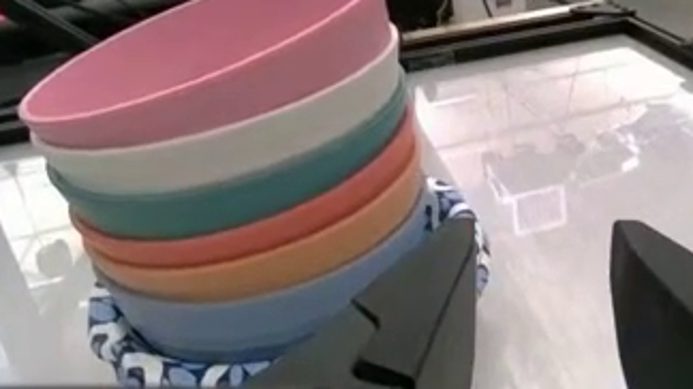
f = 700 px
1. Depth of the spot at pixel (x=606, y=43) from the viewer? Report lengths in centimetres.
77.6cm
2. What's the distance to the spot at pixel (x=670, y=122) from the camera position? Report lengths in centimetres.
56.0cm
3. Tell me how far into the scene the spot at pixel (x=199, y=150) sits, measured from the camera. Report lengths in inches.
9.7in
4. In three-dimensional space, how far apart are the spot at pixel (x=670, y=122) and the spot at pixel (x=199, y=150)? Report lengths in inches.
18.0in
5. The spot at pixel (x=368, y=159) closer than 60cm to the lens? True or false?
True
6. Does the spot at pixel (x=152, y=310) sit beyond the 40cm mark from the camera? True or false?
False
